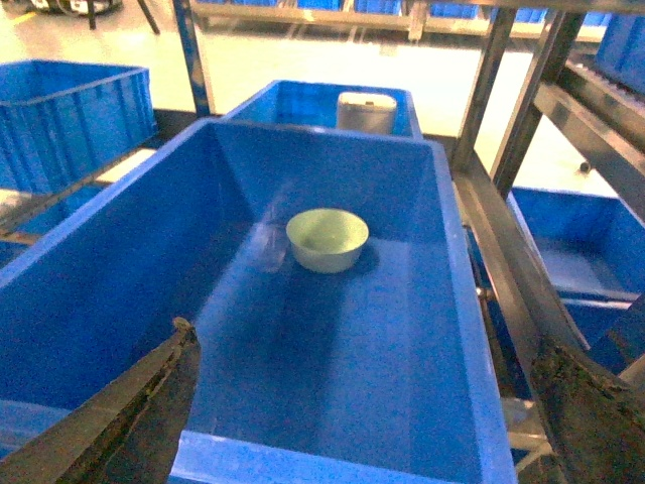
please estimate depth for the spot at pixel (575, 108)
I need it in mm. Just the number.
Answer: 691
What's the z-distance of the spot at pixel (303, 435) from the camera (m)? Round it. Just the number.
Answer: 0.38
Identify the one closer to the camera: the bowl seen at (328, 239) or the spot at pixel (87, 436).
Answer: spot at pixel (87, 436)
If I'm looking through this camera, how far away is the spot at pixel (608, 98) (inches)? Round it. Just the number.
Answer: 26
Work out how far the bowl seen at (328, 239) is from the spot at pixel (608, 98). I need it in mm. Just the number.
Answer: 515
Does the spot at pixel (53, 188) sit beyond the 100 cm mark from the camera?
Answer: No.
